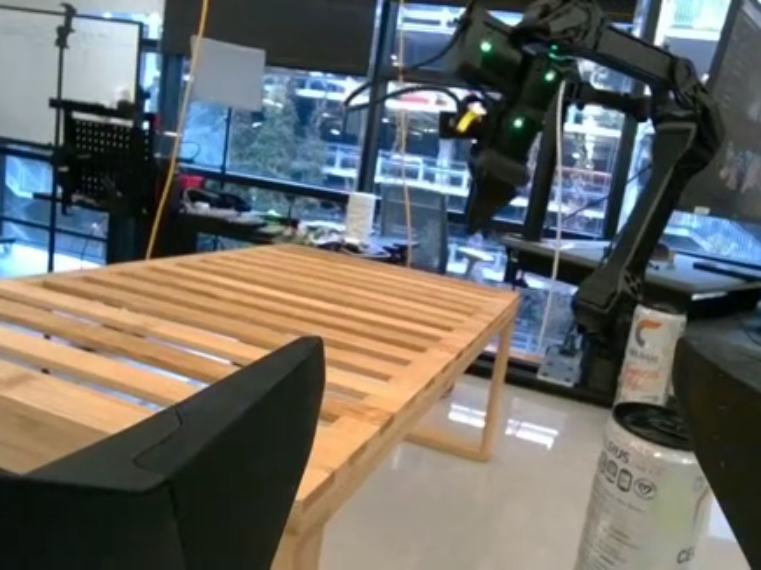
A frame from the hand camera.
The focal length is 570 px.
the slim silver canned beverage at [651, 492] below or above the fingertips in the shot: below
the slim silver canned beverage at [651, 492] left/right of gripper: right
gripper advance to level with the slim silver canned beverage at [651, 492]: 12.4 cm
